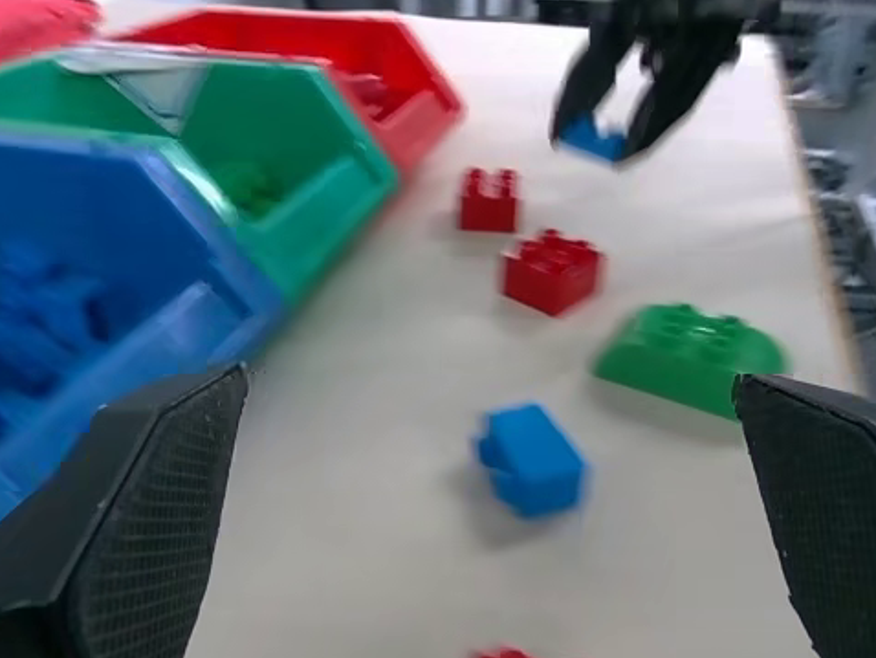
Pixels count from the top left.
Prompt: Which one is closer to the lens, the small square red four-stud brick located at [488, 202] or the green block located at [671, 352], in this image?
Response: green block

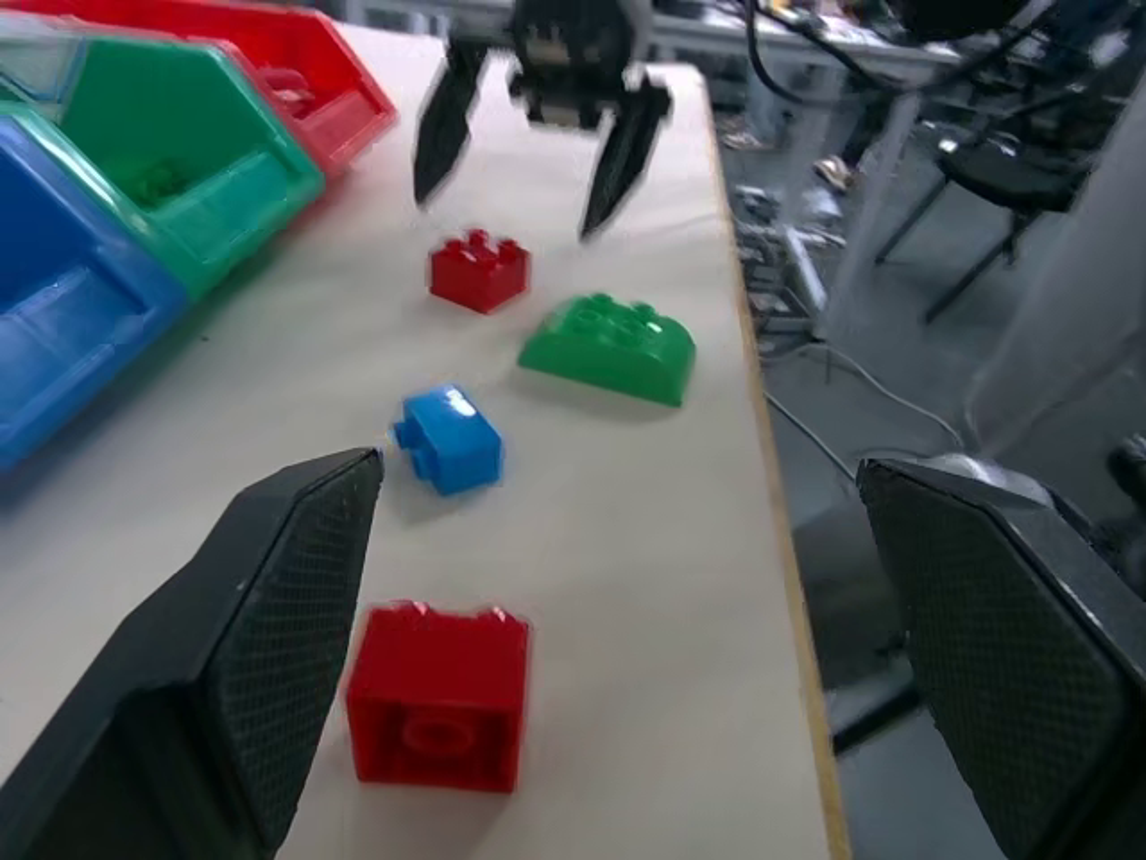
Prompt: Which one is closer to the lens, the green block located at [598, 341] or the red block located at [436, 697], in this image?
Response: red block

